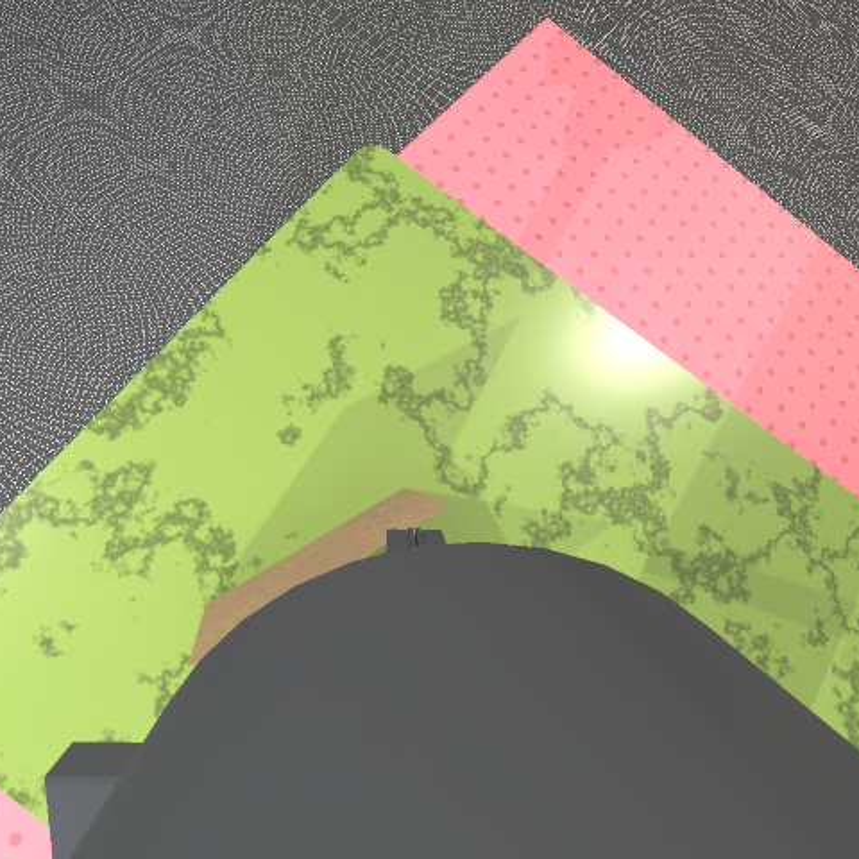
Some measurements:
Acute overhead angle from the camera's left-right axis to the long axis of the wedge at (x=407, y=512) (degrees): 32
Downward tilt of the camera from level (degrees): 71
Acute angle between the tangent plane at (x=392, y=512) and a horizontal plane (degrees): 76
